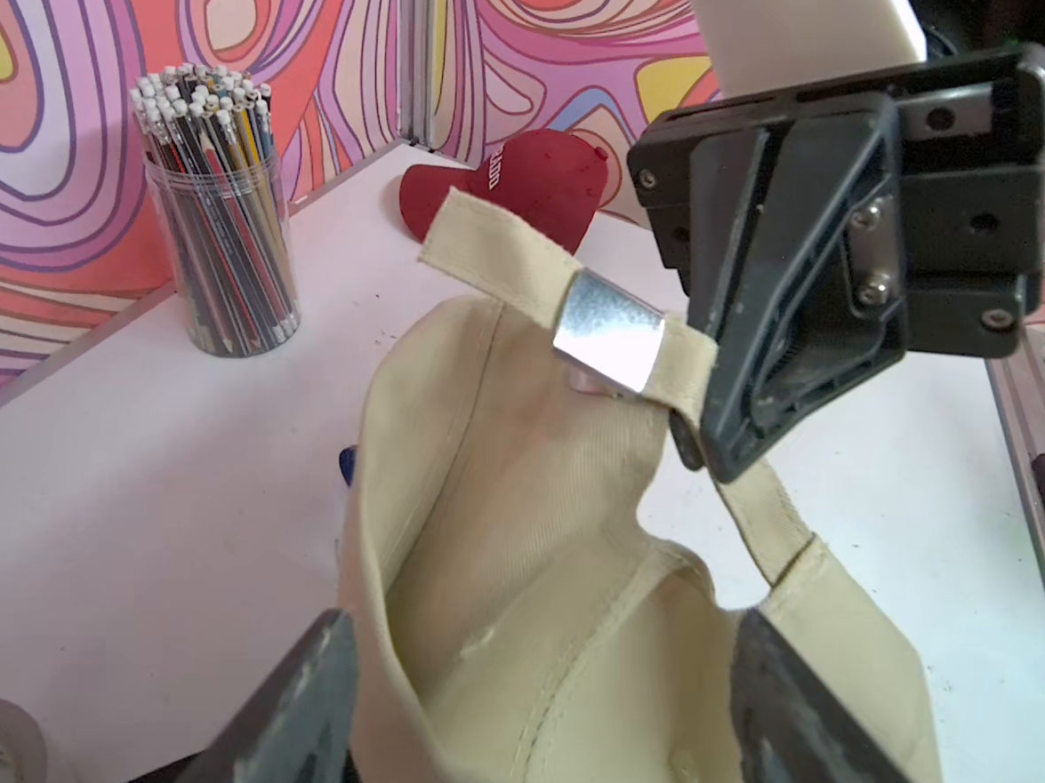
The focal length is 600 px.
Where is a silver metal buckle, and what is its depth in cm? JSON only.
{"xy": [606, 339], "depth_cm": 12.0}
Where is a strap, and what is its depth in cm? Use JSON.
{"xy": [488, 251], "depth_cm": 11.7}
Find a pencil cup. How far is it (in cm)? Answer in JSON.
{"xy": [221, 213], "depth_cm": 40.1}
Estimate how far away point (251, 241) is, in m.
0.43
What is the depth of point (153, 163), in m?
0.38
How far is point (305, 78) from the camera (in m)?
0.64
